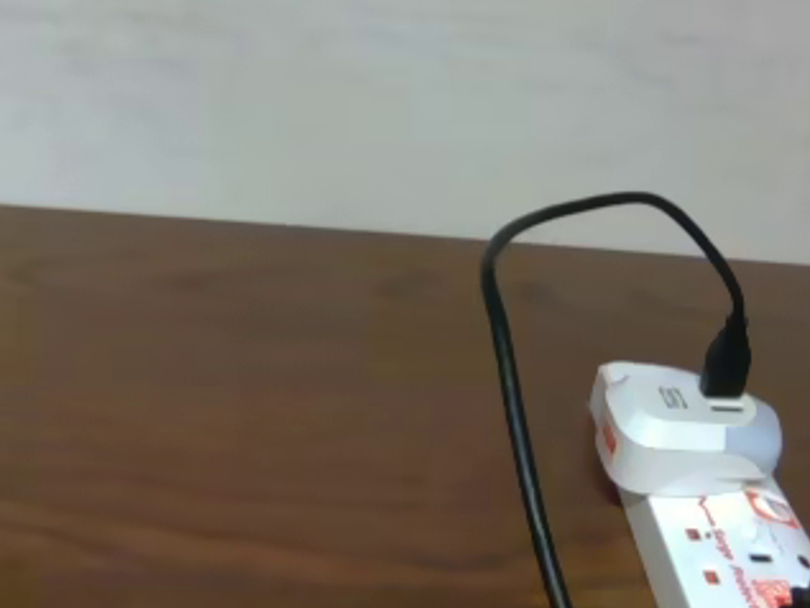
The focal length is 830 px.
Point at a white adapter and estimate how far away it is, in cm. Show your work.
Position in the image: (688, 445)
Endpoints: (653, 586), (801, 531)
Size in the image = sqrt((801 - 653)^2 + (586 - 531)^2) = 158 px
True size: about 6.1 cm
Depth = focal length * true size / size in the image = 830 * 6.1 / 158 = 32.0 cm
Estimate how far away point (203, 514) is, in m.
0.342
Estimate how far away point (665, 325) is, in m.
0.498
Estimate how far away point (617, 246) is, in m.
0.599
